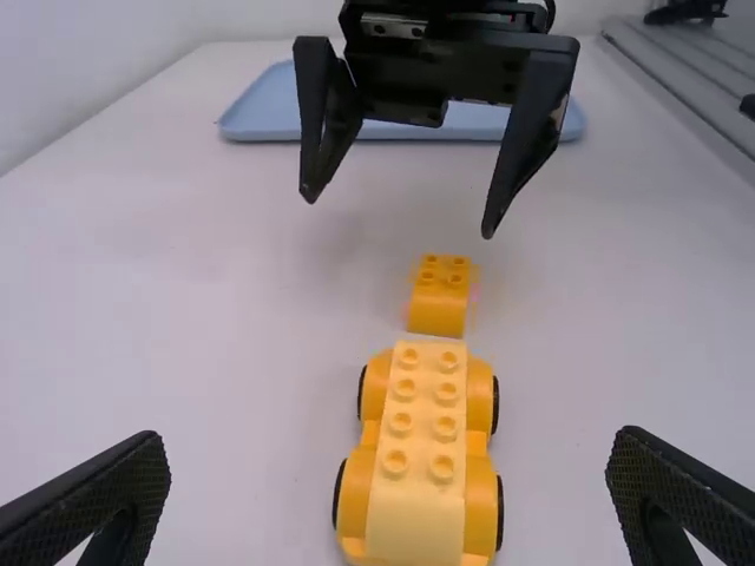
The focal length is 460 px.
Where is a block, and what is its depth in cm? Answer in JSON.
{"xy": [438, 296], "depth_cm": 25.5}
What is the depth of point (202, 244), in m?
0.335
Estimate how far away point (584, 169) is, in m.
0.411
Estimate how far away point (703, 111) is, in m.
0.482
